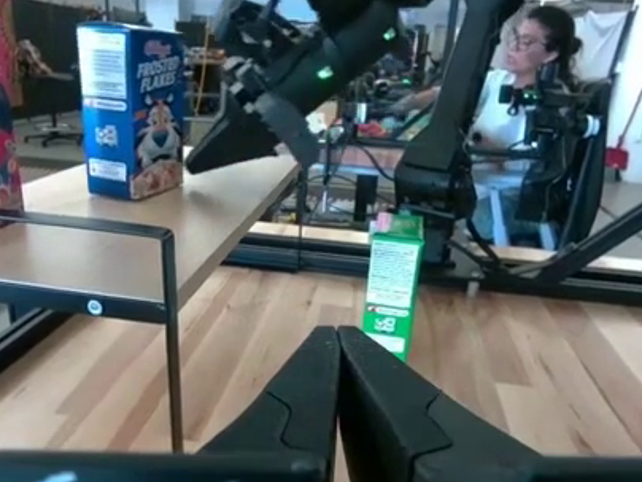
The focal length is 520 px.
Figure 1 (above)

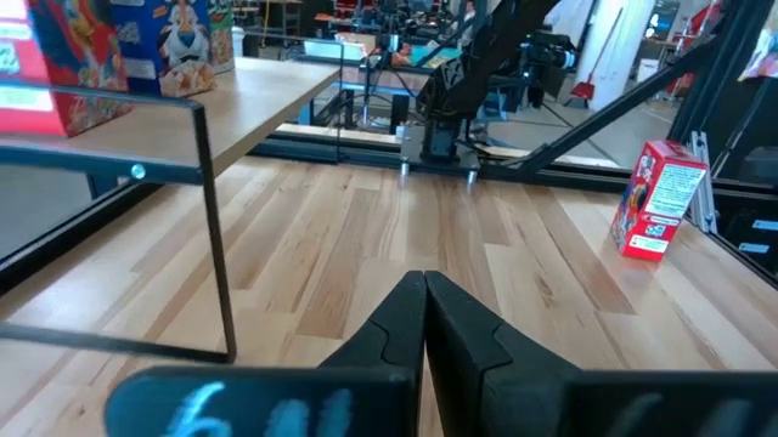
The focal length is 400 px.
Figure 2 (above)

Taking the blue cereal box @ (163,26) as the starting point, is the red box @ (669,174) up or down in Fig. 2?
down
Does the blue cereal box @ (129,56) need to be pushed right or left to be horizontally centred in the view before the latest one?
right
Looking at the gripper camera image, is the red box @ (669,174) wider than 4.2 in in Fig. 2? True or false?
false
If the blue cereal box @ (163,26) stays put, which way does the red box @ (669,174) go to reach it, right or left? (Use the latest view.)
left
